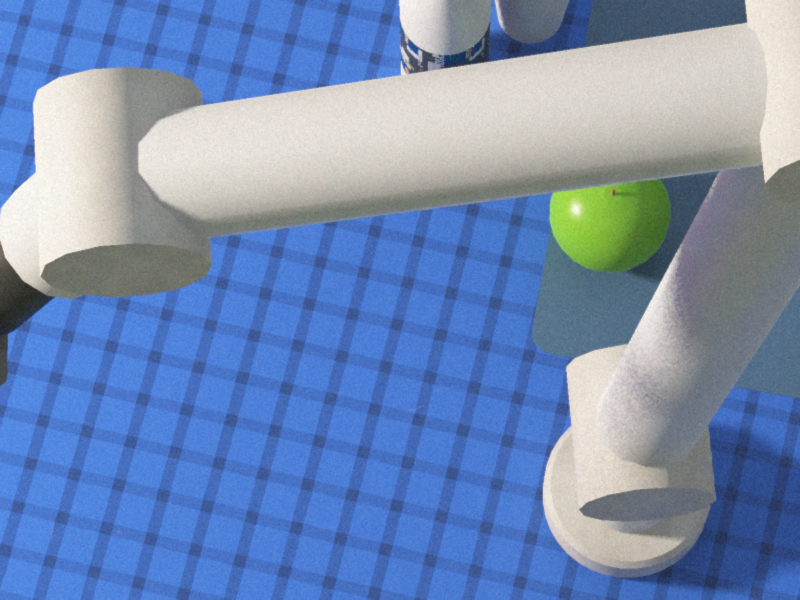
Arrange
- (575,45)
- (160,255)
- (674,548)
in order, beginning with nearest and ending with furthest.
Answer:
(160,255) < (674,548) < (575,45)

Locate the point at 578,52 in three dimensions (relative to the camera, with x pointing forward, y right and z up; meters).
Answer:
(1.535, 0.082, 0.114)

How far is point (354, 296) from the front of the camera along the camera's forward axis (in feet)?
7.413

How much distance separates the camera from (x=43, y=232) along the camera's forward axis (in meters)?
1.627

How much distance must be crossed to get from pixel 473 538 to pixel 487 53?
327 mm

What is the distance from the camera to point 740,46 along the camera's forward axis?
1.487 meters

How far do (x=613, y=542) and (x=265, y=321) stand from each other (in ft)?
0.933

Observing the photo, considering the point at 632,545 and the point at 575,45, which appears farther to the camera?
the point at 575,45

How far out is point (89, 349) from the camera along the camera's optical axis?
225.0cm

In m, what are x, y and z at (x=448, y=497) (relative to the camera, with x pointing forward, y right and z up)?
(2.217, 0.032, -0.132)

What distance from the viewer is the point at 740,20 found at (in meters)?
2.316

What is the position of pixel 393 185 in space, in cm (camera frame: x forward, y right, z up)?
(156.3, -0.3, 5.4)

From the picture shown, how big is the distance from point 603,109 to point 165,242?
0.236 metres

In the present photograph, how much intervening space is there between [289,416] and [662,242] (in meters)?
0.277

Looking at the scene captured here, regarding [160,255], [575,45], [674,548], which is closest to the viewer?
[160,255]

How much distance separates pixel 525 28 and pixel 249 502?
0.377m

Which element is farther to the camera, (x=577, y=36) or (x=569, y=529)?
(x=577, y=36)

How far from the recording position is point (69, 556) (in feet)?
7.242

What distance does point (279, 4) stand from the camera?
91.47 inches

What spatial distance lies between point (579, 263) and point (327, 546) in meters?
0.254

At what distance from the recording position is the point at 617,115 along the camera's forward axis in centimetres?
150.6

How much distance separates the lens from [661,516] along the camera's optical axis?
2.076 metres
